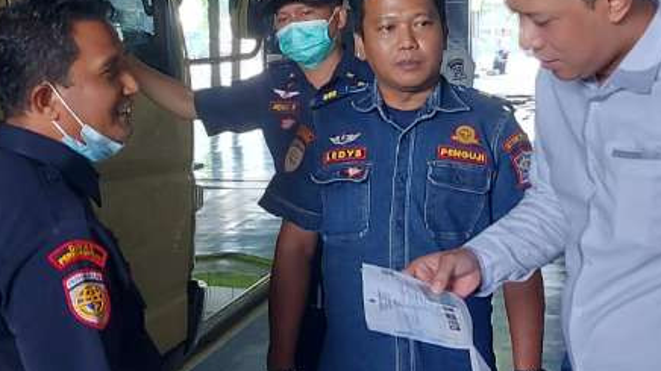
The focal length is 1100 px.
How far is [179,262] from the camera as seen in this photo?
3.69 metres

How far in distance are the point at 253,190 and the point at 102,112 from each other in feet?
32.5

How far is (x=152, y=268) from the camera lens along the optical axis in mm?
3465

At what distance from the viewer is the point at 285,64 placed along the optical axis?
2.88 metres

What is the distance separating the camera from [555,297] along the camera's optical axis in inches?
283

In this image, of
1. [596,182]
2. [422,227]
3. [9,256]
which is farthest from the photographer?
[422,227]

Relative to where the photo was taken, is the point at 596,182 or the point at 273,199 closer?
the point at 596,182

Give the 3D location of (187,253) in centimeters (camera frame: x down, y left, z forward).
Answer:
(23, 49, 376)

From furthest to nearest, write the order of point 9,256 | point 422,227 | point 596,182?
point 422,227 → point 596,182 → point 9,256

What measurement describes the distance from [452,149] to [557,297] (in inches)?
201

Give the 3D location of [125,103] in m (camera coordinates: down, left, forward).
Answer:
(-0.14, 0.36, 1.90)

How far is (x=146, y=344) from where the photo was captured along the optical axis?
1856 mm

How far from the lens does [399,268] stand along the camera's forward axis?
2.30 m

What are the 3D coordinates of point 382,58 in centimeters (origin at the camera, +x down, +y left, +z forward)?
(-27, -11, 232)

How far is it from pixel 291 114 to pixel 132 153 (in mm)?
688

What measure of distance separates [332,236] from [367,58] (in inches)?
15.6

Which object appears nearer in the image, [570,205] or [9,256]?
[9,256]

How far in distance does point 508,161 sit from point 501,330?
4147 mm

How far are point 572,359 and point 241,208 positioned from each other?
876cm

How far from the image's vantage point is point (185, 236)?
3740mm

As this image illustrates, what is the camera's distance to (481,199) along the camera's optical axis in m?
2.35

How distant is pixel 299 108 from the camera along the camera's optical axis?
2.75 m

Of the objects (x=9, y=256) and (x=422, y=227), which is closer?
(x=9, y=256)
